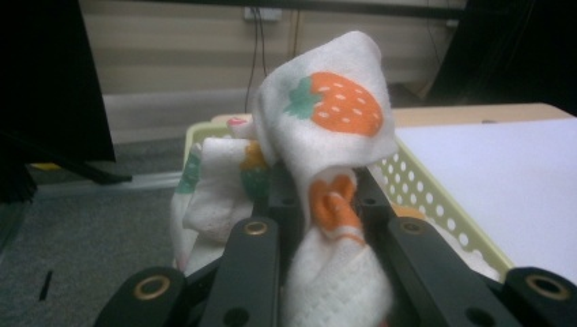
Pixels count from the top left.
camera depth of the cloth @ (320, 169)	3.3 in
point (158, 229) depth value	44.0 in
closest to lens, point (315, 76) or point (191, 64)	Point (315, 76)
closest to lens, point (335, 108) or point (238, 303)	Point (238, 303)
distance the cloth @ (320, 169) to point (335, 108)	0.9 in
3D dist point (437, 192) to point (158, 229)	43.0 in
